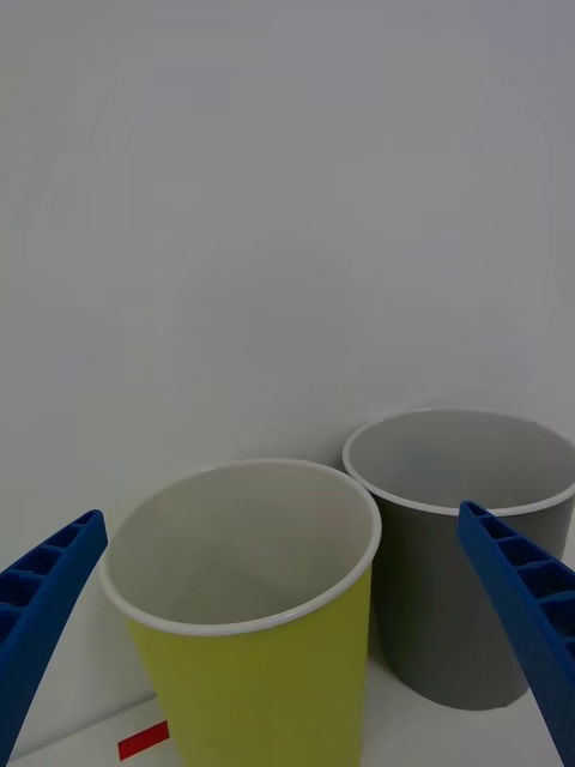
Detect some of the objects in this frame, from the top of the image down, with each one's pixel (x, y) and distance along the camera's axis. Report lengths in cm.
- yellow paper cup: [242, 587]; 45.8 cm
- gray paper cup: [440, 633]; 40.1 cm
- red tape strip: [147, 738]; 43.7 cm

